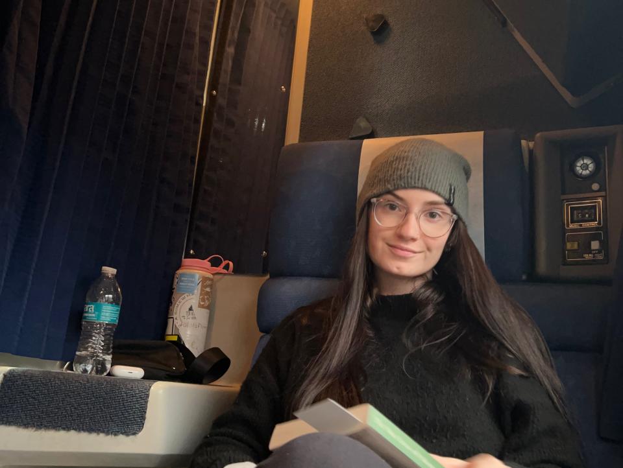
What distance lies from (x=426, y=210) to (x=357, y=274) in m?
0.19

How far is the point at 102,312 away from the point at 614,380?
108 centimetres

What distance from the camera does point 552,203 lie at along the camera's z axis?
1.27 meters

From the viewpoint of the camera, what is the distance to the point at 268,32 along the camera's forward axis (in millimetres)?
2256

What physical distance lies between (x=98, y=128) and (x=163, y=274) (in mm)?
484

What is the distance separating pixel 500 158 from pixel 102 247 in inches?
39.3

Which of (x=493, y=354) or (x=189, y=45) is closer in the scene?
(x=493, y=354)

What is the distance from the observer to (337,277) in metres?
1.34

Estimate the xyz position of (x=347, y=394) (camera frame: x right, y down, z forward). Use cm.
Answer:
(7, 29, 103)

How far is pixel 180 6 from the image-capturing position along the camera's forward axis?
5.74 feet

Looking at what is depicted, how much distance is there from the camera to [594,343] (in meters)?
1.12

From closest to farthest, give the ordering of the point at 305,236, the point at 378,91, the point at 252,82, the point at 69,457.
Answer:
the point at 69,457
the point at 305,236
the point at 378,91
the point at 252,82

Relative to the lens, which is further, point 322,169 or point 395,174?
point 322,169

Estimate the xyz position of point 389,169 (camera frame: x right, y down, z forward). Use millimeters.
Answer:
(164, -135, 1188)

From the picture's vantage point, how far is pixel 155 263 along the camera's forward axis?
1.65 meters

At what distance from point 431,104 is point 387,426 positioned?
1188 mm

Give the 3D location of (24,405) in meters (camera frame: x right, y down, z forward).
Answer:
(-0.46, 0.28, 0.91)

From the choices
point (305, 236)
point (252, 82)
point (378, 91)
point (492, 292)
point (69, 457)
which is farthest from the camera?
point (252, 82)

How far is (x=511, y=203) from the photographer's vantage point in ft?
4.05

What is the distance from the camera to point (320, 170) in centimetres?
140

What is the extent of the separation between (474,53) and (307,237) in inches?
28.8

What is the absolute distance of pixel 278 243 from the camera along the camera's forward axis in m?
1.38

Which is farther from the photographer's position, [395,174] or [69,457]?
[395,174]
